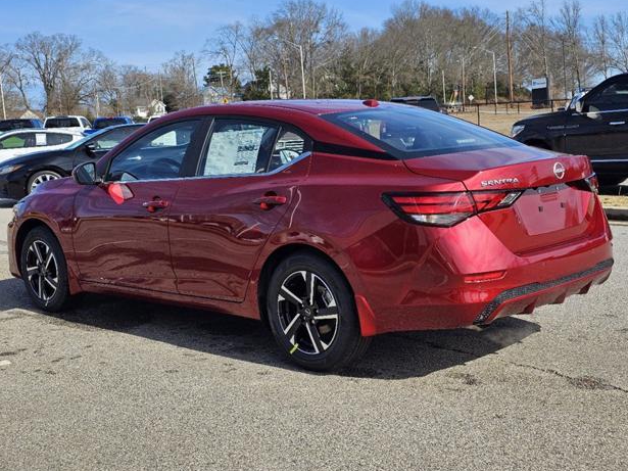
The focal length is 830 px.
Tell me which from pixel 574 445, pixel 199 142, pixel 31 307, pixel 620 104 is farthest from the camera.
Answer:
pixel 620 104

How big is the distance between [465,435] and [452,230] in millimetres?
1006

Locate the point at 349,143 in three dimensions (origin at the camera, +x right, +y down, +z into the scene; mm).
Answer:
(200, -513, 4639)

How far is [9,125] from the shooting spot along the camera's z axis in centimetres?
4958

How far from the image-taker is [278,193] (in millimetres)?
4773

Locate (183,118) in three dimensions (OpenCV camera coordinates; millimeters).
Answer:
(-879, -790, 5580)

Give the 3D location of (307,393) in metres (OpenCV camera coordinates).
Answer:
(-0.03, 0.85, 4.44)

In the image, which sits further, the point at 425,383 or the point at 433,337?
the point at 433,337

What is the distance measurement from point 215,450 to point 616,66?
8229 cm

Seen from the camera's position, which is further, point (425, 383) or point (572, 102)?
point (572, 102)

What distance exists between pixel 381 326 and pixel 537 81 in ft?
232

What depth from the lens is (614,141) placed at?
42.3 ft

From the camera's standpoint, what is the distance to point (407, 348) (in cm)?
522

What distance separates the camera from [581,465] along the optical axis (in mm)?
3411

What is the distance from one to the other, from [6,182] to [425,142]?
42.5 ft

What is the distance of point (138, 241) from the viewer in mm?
5618

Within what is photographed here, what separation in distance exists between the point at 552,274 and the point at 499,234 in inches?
18.6

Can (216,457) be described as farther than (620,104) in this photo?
No

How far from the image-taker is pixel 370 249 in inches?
170

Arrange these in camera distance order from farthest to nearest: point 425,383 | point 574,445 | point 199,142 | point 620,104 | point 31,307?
point 620,104
point 31,307
point 199,142
point 425,383
point 574,445

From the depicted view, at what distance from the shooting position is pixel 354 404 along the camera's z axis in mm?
4256

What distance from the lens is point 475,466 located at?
344 centimetres

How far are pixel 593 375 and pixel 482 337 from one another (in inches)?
38.2
